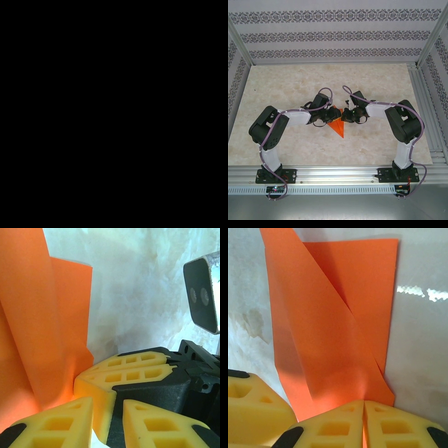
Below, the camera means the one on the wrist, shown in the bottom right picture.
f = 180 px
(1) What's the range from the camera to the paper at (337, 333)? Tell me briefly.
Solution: 0.087 meters from the camera.
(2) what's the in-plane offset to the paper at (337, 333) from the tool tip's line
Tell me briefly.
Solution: Roughly 0.014 meters to the left and 0.037 meters up.
